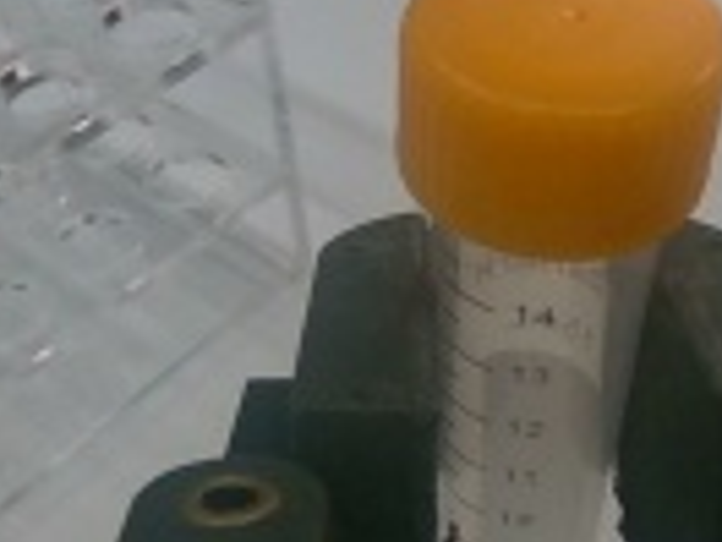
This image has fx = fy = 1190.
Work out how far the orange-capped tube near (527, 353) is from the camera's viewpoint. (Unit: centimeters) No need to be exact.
8 centimetres

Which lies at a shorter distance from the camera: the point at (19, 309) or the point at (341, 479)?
the point at (341, 479)

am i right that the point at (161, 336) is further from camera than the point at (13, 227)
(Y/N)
Y

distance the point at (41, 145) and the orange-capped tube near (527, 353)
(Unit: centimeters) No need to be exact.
14 centimetres

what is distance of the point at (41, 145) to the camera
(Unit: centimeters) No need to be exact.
20 centimetres

